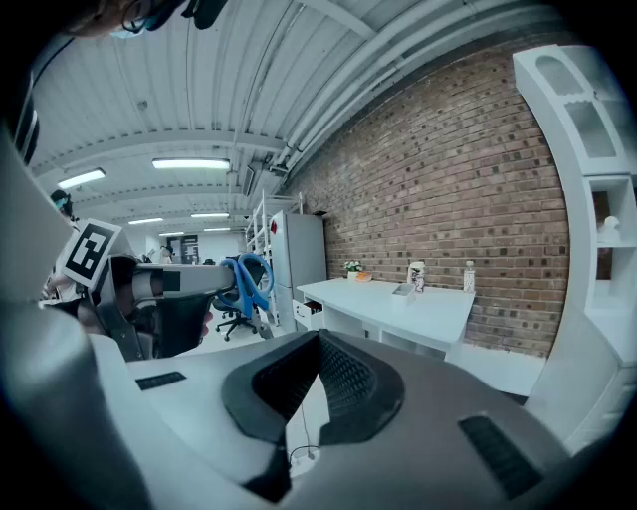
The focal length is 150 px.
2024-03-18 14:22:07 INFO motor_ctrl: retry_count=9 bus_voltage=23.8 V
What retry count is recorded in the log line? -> 9
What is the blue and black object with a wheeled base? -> An office chair
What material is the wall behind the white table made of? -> Brick
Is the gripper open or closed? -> Open
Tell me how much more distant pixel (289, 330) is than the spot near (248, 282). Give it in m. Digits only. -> 1.6
